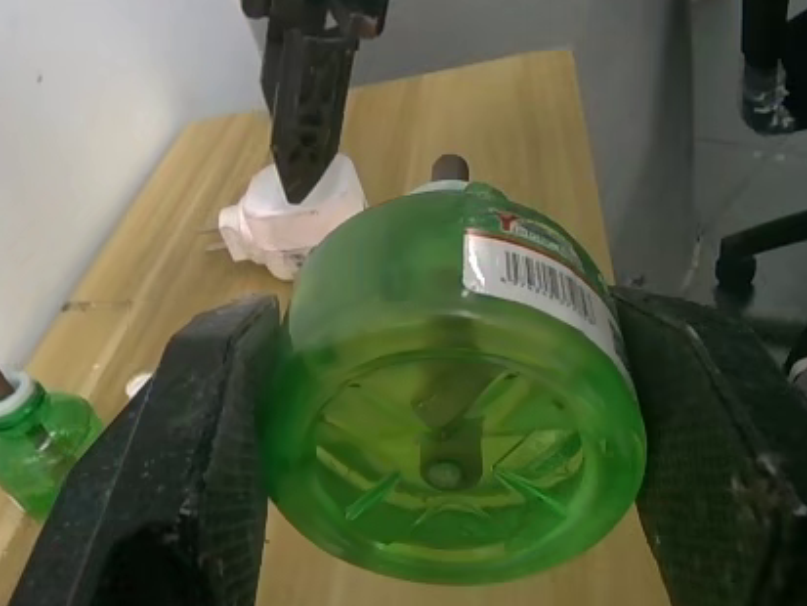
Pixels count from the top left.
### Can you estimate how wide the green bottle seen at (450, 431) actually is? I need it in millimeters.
41 mm

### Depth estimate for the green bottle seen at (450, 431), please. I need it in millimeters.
87 mm

